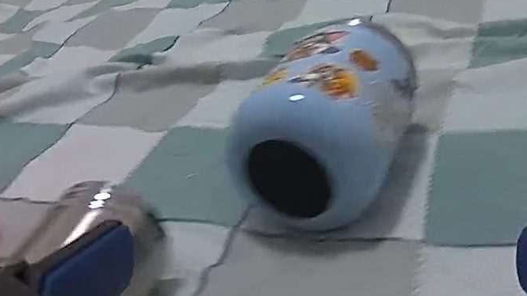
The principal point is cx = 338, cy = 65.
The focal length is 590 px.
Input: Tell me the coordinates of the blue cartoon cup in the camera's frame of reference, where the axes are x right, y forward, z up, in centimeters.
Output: (-0.3, 26.2, -1.9)
